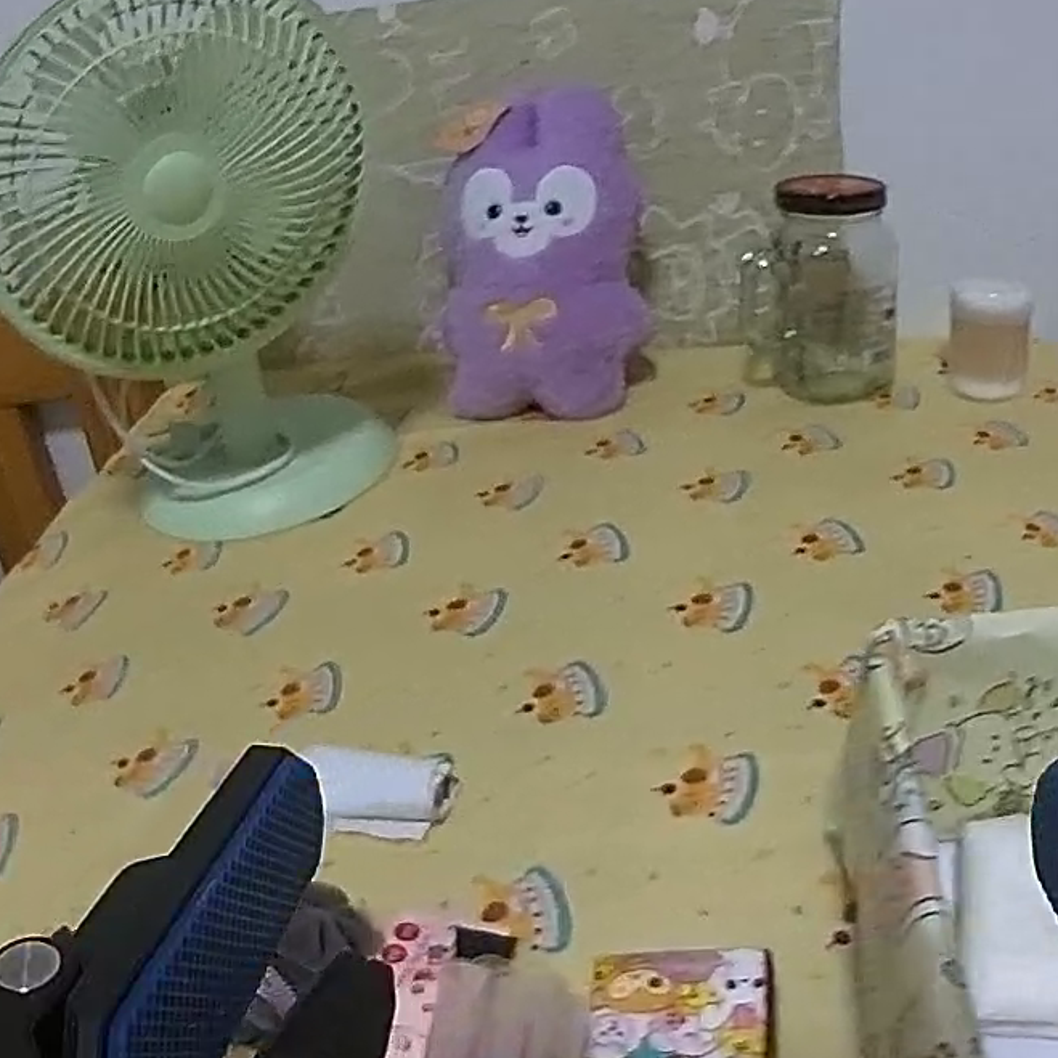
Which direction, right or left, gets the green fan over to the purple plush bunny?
right
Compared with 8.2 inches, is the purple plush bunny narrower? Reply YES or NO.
YES
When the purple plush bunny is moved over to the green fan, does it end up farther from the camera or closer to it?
closer
